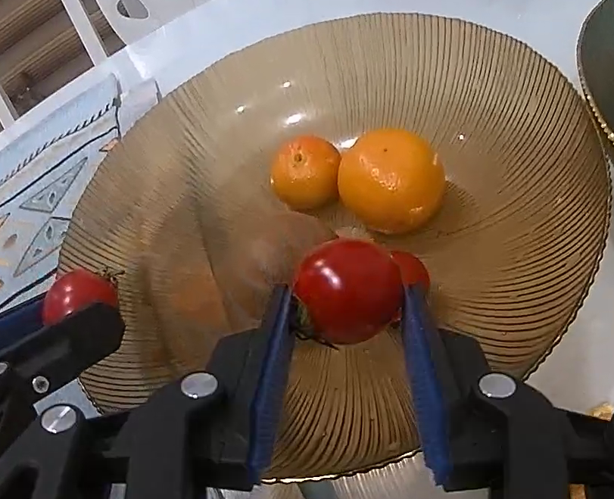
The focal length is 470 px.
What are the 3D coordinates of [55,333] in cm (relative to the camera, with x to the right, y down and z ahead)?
(-7.6, 2.7, 12.6)

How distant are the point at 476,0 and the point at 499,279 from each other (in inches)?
12.43

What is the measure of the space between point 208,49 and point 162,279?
0.32m

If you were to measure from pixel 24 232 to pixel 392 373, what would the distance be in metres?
0.33

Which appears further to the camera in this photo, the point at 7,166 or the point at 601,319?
the point at 7,166

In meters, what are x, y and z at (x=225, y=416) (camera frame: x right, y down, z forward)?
(-0.015, 0.030, 0.080)

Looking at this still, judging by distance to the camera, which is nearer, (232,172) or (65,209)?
(232,172)

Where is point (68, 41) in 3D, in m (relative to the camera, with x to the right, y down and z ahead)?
(-0.966, -0.780, 1.546)

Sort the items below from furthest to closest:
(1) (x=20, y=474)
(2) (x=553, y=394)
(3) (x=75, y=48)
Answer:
(3) (x=75, y=48), (2) (x=553, y=394), (1) (x=20, y=474)

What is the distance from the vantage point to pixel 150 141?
11.14 inches

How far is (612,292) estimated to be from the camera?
19.2 cm

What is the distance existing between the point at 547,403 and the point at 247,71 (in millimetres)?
277

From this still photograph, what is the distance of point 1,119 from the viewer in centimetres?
66.7

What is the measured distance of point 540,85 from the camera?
7.82 inches

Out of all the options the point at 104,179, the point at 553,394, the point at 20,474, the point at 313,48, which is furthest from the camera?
the point at 313,48

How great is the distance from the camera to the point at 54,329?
12.6cm

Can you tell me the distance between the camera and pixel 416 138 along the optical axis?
0.23 m

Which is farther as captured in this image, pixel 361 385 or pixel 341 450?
pixel 361 385

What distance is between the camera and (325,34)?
0.28m

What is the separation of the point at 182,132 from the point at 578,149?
0.23 metres

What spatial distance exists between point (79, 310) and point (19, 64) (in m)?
1.91

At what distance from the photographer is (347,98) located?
293 millimetres

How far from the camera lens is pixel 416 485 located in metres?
0.18
